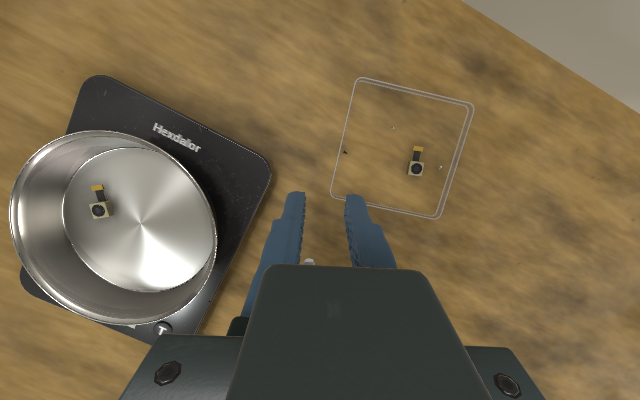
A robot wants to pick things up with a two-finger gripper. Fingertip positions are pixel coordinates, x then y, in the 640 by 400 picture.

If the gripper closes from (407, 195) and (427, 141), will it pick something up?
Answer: Yes

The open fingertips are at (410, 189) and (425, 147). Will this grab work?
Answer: Yes

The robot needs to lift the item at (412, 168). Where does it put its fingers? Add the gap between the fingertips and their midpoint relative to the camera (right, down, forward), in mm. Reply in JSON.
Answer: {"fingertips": [[395, 162], [432, 173]], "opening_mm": 37, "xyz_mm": [87, -30, 244]}

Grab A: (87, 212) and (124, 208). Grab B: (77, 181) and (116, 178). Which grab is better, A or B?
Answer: A

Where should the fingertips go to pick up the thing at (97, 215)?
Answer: [[84, 210], [126, 206]]

